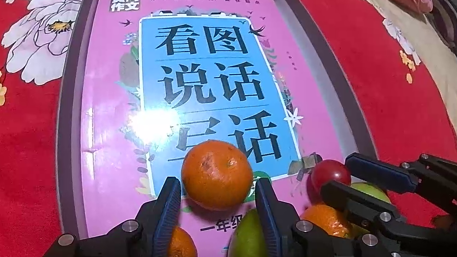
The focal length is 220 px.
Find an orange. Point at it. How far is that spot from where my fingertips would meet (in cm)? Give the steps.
Where the fingertips would meet: pixel (219, 184), depth ≈ 13.1 cm
Orange: pixel (216, 174), depth ≈ 11.8 cm
Ahead = object depth − fingertip depth = 11.8 − 13.1 = -1.3 cm
Right of the fingertips ≈ -0.2 cm
Down from the fingertips ≈ -0.9 cm
Distance = √(ahead² + right² + down²) = √((-1.3)² + (-0.2)² + (-0.9)²) = 1.6 cm
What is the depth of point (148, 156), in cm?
14.4
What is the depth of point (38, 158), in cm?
12.3
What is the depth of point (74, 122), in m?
0.131
